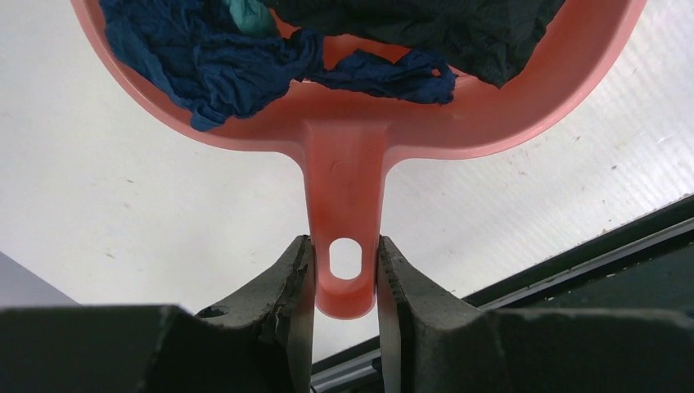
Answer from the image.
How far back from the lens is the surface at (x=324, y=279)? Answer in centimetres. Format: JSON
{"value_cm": 13.9}
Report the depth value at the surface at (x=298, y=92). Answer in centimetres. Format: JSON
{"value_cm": 12.1}
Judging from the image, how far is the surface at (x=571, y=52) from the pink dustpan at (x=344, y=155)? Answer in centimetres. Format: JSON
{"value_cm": 6.9}
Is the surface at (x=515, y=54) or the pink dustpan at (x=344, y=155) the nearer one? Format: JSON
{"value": "surface at (x=515, y=54)"}
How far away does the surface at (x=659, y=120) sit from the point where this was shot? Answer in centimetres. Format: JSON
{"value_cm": 18.8}
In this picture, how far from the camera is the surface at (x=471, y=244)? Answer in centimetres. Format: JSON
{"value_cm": 26.4}
